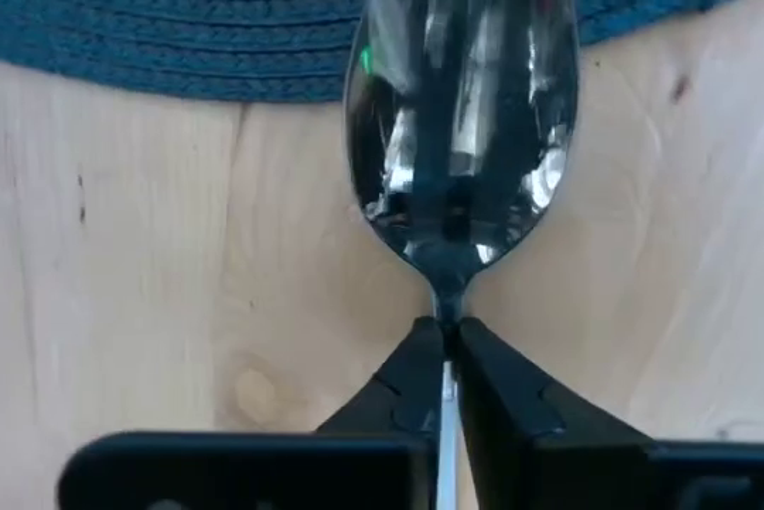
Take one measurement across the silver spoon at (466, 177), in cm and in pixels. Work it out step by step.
True span ≈ 3.9 cm
Opposite edges: (352, 177), (560, 177)
Apparent span = 560 − 352 = 208 px
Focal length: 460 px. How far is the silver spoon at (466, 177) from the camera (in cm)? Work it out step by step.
Depth = focal length × true span / apparent span = 460 × 3.9 / 208 = 8.6 cm
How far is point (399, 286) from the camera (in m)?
0.097
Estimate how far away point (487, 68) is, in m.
0.082
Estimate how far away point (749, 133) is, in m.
0.082
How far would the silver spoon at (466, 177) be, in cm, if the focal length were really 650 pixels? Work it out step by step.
Depth = focal length × true span / apparent span = 650 × 3.9 / 208 = 12.2 cm
